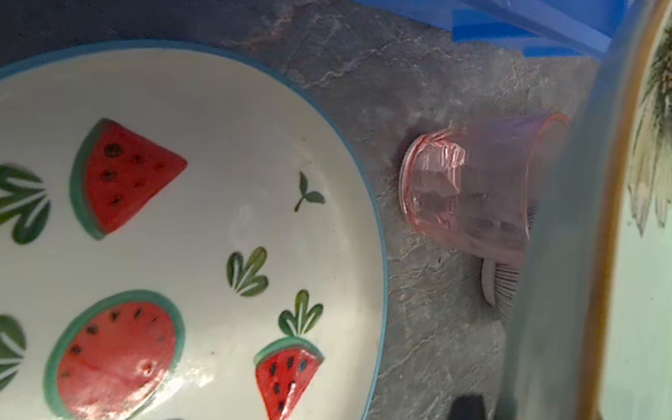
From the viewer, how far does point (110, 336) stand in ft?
0.734

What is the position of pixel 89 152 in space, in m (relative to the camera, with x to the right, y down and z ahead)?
(-0.071, -0.019, 0.207)

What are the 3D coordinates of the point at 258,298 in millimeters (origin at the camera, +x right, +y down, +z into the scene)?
(-27, 31, 260)

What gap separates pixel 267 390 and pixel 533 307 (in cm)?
21.0

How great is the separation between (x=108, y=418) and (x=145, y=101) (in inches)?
3.76

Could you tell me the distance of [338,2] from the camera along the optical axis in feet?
0.993

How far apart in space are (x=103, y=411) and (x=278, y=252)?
0.241 ft

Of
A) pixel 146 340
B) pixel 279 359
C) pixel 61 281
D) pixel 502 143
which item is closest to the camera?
pixel 61 281

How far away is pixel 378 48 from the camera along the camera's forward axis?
1.077ft

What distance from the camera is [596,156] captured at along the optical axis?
71 mm

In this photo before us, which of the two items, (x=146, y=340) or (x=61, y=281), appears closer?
(x=61, y=281)

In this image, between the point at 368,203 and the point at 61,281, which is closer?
the point at 61,281

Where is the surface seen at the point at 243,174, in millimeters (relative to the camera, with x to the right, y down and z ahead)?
(-33, -15, 246)

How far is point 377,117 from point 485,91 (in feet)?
0.386

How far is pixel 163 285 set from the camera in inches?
9.18

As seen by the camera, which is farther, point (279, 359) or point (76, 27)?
point (279, 359)

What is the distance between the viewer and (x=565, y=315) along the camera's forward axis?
68mm

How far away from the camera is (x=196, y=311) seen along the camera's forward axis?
243 mm

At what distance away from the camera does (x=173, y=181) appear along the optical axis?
0.229 meters

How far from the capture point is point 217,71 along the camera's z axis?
222mm

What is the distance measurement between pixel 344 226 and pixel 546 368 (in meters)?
0.214

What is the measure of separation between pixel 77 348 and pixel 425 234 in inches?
7.40

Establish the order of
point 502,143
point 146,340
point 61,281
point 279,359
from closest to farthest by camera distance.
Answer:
1. point 61,281
2. point 146,340
3. point 279,359
4. point 502,143
